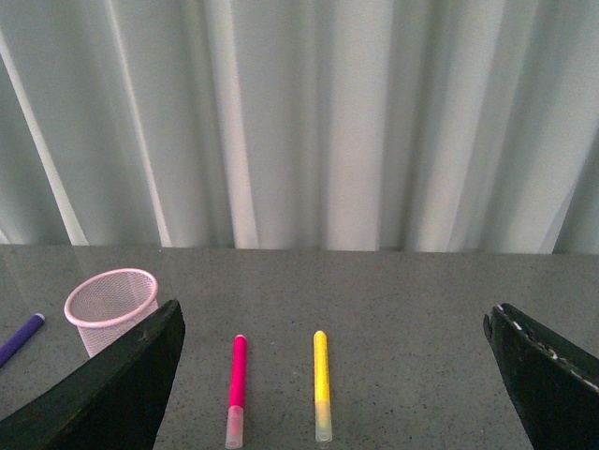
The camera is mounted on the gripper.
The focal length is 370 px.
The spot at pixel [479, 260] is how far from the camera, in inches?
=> 24.3in
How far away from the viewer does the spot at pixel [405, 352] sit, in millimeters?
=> 449mm
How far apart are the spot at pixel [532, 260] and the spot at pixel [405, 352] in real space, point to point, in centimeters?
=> 32.1cm
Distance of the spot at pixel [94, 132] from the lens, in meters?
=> 0.601m
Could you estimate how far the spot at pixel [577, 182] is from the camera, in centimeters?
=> 58.4cm
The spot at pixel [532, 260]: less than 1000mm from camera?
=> Yes
